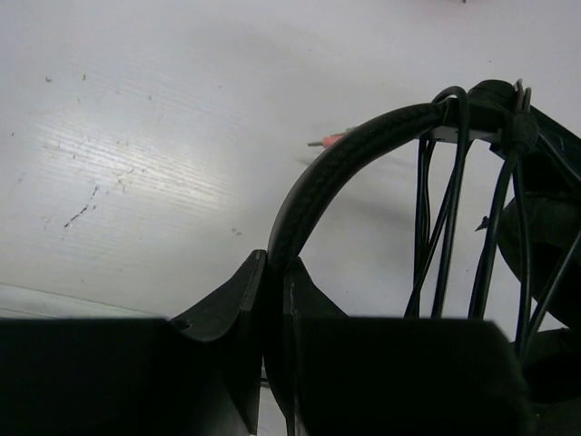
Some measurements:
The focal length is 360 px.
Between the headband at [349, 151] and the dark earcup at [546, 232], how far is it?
98 millimeters
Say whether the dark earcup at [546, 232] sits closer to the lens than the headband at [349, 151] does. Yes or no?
no
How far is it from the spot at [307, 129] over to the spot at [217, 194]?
101 millimeters
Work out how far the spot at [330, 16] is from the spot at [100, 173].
250 millimeters
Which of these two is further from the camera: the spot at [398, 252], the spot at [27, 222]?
the spot at [398, 252]
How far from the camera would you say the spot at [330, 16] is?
333 millimeters
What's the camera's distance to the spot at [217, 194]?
307 millimeters
